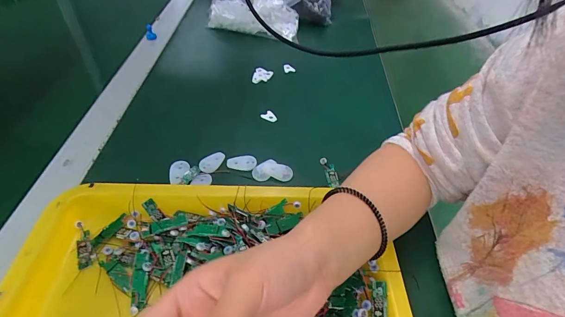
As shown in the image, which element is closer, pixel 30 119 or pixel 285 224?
pixel 285 224

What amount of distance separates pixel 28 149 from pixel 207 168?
0.53 meters

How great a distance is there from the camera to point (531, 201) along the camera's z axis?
9.10 inches

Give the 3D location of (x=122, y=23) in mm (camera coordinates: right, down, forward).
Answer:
(-566, -476, 1189)

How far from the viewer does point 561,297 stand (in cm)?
19.7

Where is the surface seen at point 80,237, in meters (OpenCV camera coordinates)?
(-0.205, 0.080, 0.342)

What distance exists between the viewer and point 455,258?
0.995 feet

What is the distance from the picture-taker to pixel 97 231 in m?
0.34

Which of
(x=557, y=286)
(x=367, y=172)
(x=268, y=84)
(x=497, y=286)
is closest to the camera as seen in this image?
(x=557, y=286)

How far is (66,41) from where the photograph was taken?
1228 mm

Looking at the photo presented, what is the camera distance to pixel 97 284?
30.3 centimetres

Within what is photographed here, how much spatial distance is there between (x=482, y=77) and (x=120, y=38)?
1300mm

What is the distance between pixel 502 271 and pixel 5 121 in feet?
2.71

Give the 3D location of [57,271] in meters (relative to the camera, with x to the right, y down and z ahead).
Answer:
(-0.206, 0.103, 0.308)

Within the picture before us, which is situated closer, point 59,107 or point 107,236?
point 107,236

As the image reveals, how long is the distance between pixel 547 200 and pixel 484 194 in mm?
45

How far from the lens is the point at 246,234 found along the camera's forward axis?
313 millimetres

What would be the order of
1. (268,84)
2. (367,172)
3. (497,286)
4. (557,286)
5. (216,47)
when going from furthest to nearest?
(216,47)
(268,84)
(367,172)
(497,286)
(557,286)

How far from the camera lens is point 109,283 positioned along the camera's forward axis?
0.30 meters

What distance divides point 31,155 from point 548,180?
863 mm

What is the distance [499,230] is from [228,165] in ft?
0.94

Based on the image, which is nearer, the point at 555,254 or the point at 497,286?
the point at 555,254

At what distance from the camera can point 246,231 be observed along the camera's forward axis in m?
0.31
